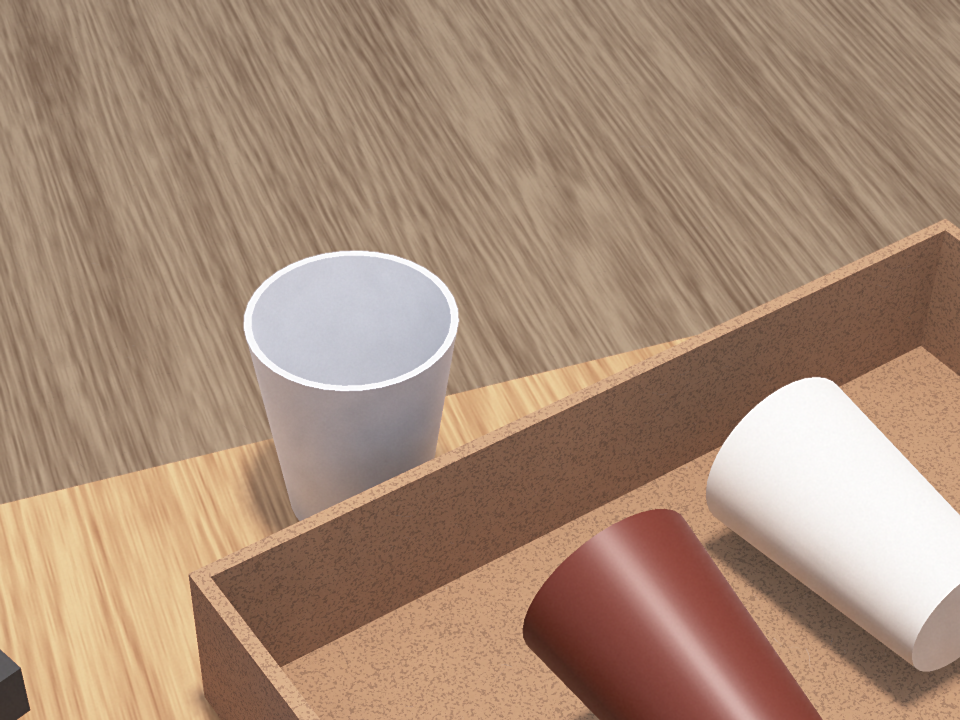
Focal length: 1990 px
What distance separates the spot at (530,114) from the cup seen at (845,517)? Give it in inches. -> approximately 67.1 inches
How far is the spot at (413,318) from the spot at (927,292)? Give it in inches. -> approximately 10.1 inches
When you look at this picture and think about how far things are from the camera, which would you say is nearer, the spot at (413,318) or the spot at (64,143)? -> the spot at (413,318)
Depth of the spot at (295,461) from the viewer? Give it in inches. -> approximately 33.3 inches
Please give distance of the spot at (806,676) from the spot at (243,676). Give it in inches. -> approximately 9.2 inches
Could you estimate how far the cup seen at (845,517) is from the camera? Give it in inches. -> approximately 31.5 inches
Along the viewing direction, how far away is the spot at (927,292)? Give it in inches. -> approximately 37.4 inches
